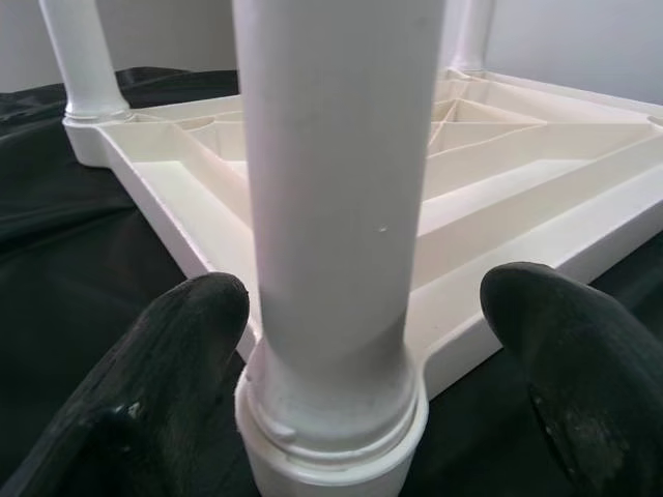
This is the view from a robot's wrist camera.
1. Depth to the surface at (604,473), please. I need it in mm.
62 millimetres
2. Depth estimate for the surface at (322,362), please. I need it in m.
0.081 metres
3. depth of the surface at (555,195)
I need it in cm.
21.4 centimetres
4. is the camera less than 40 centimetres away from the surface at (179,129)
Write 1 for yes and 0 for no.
1
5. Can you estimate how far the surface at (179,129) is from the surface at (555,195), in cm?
24.9 centimetres
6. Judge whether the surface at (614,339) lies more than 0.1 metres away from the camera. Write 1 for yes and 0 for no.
0
